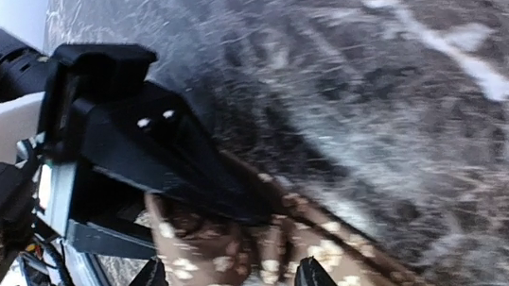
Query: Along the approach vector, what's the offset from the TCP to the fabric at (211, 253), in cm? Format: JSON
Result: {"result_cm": 1.4}
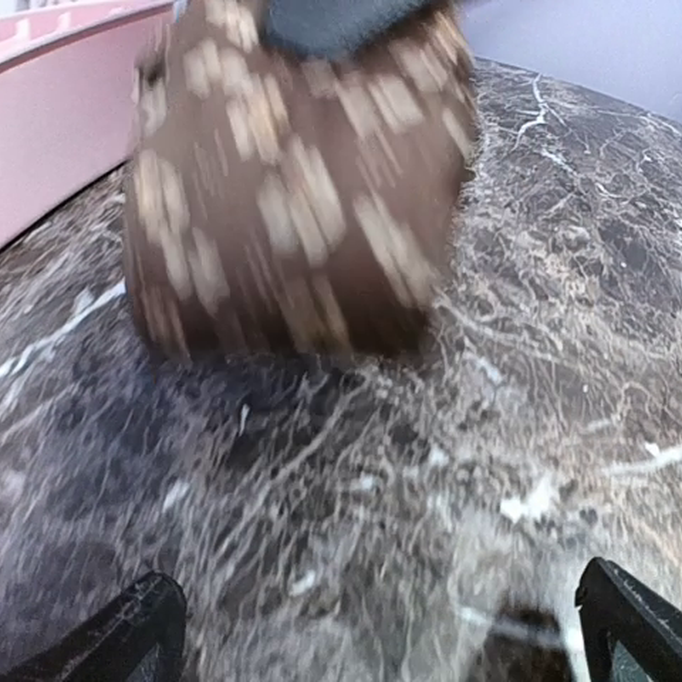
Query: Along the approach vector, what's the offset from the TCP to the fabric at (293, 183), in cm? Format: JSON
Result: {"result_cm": 0.8}
